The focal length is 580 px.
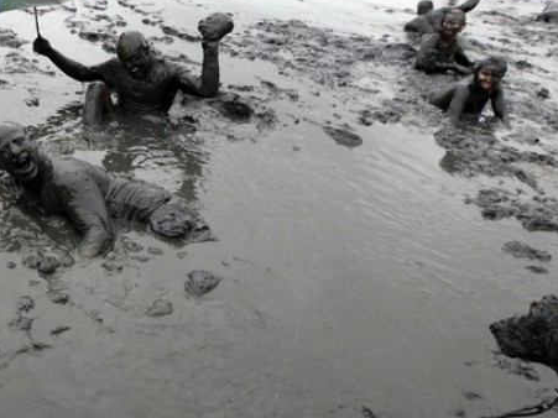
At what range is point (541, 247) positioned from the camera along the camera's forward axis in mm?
5173

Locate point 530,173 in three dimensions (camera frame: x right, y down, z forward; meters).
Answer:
(2.88, -0.41, 6.55)

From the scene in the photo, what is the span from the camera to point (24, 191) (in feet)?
16.2

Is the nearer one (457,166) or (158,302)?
(158,302)

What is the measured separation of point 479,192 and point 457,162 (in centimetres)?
75

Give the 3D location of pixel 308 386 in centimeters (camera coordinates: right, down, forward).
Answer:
(18, 108, 354)

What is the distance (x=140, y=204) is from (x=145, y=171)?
3.53ft

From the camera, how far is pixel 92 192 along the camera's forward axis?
468cm

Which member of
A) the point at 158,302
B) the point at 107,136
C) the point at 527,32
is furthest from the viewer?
the point at 527,32

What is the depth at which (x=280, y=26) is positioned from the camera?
11.5 metres

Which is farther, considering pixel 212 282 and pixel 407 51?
pixel 407 51

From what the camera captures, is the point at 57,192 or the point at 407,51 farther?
the point at 407,51

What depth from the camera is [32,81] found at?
7.70 m

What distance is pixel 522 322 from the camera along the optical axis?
11.3 feet

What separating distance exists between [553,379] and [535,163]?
3774 millimetres

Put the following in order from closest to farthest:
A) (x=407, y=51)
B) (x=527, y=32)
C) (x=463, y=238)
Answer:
(x=463, y=238) → (x=407, y=51) → (x=527, y=32)

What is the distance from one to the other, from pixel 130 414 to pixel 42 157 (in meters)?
2.27

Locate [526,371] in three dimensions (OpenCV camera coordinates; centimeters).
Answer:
(162, 106, 371)

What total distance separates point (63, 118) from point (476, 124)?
5.26m

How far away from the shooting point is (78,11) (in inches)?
429

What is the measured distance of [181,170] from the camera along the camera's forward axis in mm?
6075

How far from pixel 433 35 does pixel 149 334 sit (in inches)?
302

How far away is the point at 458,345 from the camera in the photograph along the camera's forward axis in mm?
3959
